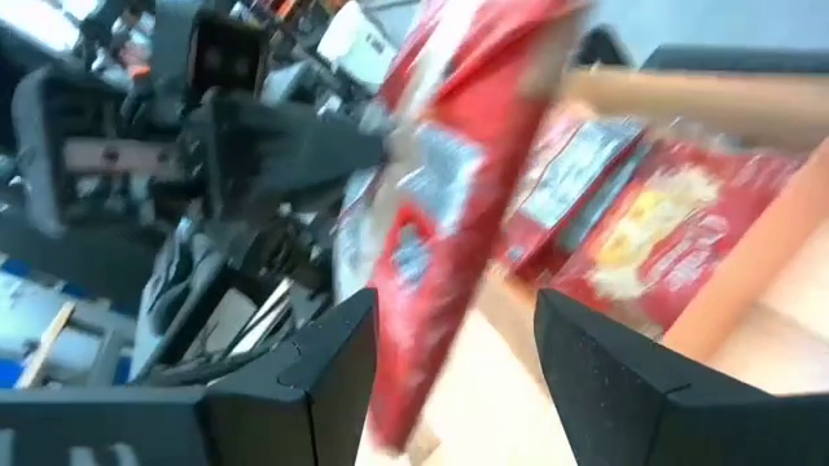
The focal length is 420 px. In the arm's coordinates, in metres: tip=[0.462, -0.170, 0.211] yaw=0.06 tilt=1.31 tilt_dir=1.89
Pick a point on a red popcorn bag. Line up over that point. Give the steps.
Red popcorn bag: pixel (701, 192)
Going straight down, the gripper lands: below the picture
Error right in the picture ≈ 0.076 m
Error up in the picture ≈ 0.164 m
Picture right, in the arm's axes = (cos(yaw), sin(yaw)) = (cos(0.06), sin(0.06)) = (0.998, 0.060)
Picture up, in the arm's axes = (-sin(yaw), cos(yaw)) = (-0.060, 0.998)
Move = error right * picture right + error up * picture up = 0.076 * (0.998, 0.060) + 0.164 * (-0.060, 0.998) = (0.066, 0.168) m
Goal = tip + move = (0.462, -0.170) + (0.066, 0.168) = (0.528, -0.002) m
Length of the move = sqrt(0.066^2 + 0.168^2) = 0.180 m
Lined up already (within 0.02 m)? 0.180 >= 0.02, so no
